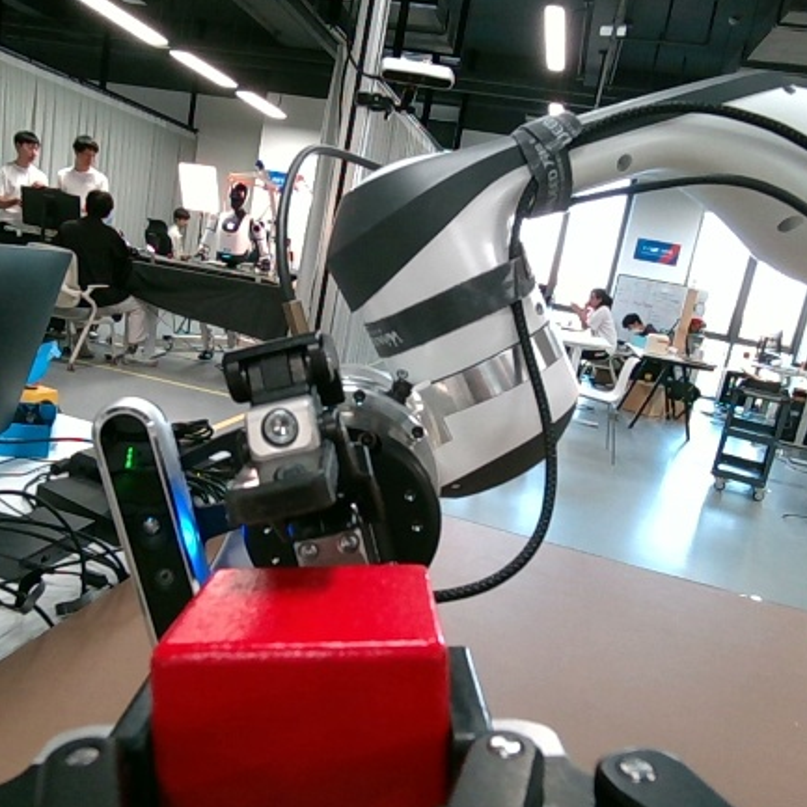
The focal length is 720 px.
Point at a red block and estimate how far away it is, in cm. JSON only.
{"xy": [304, 711], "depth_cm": 11.8}
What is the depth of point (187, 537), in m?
0.373
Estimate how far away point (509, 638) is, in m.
0.939
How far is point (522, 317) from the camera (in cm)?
41.7
